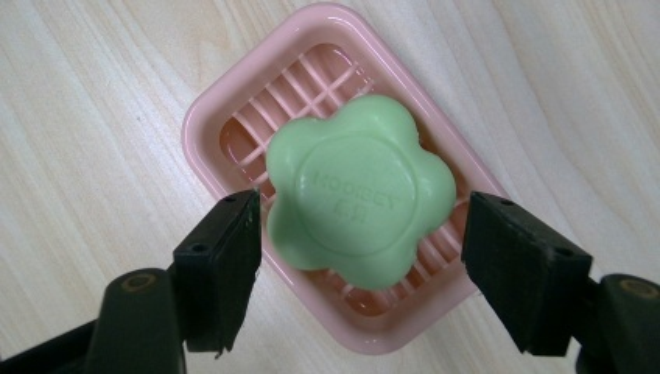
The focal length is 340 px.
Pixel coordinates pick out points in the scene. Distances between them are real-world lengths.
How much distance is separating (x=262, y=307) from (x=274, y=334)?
1.5 cm

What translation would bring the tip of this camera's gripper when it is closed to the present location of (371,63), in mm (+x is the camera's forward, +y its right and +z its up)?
(10, 6, 51)

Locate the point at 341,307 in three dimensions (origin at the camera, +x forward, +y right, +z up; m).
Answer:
(0.133, 0.005, -0.048)

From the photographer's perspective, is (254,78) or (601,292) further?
(254,78)

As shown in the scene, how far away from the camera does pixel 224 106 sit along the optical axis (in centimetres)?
12.9

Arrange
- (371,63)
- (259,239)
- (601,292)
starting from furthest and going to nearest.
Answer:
(371,63) → (259,239) → (601,292)

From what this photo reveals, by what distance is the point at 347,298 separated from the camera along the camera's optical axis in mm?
137

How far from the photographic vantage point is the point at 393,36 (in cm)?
15.0

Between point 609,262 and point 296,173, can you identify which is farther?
point 609,262

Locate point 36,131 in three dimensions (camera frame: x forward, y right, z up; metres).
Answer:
(0.164, -0.143, 0.027)

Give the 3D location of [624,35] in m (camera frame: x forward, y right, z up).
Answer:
(0.144, 0.127, 0.065)

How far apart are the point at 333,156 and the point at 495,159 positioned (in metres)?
0.088

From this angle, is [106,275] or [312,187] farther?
[106,275]

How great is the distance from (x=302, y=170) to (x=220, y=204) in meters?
0.029

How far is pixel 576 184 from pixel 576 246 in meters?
0.105

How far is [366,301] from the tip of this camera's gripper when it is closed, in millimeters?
50

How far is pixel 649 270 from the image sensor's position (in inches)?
6.04

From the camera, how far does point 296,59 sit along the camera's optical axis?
0.476 ft

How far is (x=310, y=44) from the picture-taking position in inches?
5.00

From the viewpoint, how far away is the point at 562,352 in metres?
0.070

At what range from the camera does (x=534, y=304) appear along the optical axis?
0.069m

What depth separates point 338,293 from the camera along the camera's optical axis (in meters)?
0.136

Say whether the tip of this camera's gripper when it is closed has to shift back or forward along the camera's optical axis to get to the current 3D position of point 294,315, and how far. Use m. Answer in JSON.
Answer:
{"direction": "forward", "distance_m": 0.051}

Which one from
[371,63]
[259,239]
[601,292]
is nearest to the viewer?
[601,292]

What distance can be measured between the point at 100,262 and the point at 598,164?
23.9 centimetres

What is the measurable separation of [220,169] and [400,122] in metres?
0.069

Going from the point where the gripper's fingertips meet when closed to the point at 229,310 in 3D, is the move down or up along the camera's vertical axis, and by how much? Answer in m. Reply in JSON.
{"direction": "down", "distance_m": 0.020}
